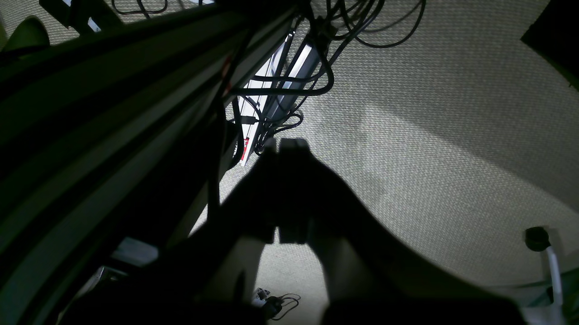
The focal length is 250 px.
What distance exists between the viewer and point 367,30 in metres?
0.361

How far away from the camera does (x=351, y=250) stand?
61mm

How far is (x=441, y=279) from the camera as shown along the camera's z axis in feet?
0.164
